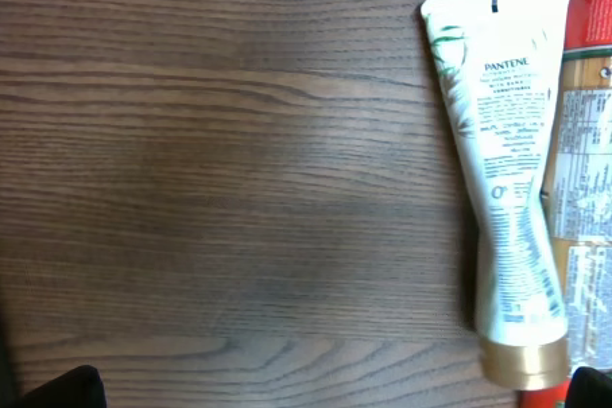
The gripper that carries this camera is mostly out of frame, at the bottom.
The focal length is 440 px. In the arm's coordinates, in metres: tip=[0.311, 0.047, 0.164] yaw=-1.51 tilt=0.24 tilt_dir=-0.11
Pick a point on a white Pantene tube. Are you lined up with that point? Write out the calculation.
White Pantene tube: at (495, 32)
Spot straight below the gripper: (314, 230)
Gap right in the image ≈ 0.091 m
Gap up in the image ≈ 0.109 m
Image right, in the arm's axes = (cos(yaw), sin(yaw)) = (cos(-1.51), sin(-1.51)) = (0.061, -0.998)
Image up, in the arm's axes = (-sin(yaw), cos(yaw)) = (0.998, 0.061)
Move = gap right × image right + gap up × image up = 0.091 × (0.061, -0.998) + 0.109 × (0.998, 0.061) = (0.114, -0.084) m
Goal = tip + move = (0.311, 0.047) + (0.114, -0.084) = (0.425, -0.037) m
Length of the move = √(0.114² + (-0.084)²) = 0.142 m
Lined up (within 0.02 m)? 0.142 ≥ 0.02, so no
